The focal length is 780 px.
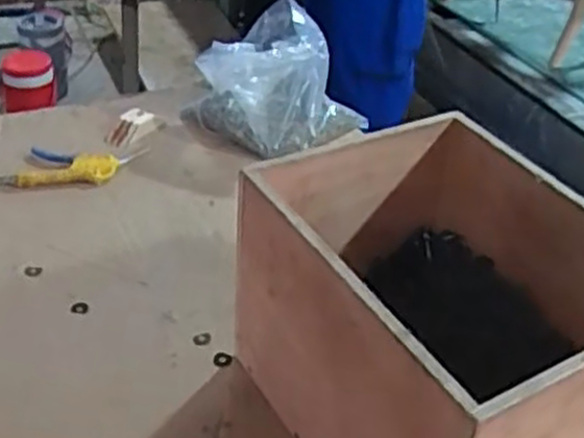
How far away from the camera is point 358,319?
58.3cm

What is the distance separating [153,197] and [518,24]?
1228 millimetres

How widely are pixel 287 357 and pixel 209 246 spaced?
28.9 centimetres

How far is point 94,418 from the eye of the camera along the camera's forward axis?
2.568 feet

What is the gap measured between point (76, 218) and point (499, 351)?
0.58 m

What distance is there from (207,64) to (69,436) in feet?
2.04

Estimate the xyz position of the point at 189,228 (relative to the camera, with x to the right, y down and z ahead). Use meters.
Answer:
(-0.133, 0.012, 1.030)

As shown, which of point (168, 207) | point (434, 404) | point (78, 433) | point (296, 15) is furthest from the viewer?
point (296, 15)

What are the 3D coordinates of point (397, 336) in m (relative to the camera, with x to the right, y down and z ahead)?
(0.075, 0.082, 0.547)

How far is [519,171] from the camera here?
71.8 centimetres

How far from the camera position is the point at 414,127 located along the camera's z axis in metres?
0.77

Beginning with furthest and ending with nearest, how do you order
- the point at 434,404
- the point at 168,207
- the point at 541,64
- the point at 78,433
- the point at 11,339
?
the point at 541,64 > the point at 168,207 > the point at 11,339 > the point at 78,433 > the point at 434,404

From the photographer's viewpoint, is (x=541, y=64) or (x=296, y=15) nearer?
(x=296, y=15)

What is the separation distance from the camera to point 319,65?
1.19 metres

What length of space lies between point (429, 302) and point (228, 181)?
41.0 cm

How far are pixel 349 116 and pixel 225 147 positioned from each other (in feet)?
0.67

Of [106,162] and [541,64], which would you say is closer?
[106,162]

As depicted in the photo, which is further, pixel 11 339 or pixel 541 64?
pixel 541 64

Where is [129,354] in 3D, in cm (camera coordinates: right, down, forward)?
(-17.2, 14.3, 85.5)

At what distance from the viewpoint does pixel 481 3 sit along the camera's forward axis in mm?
2027

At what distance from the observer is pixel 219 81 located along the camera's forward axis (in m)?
1.17

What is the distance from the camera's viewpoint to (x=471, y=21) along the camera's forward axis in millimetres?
1984

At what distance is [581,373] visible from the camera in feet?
1.75
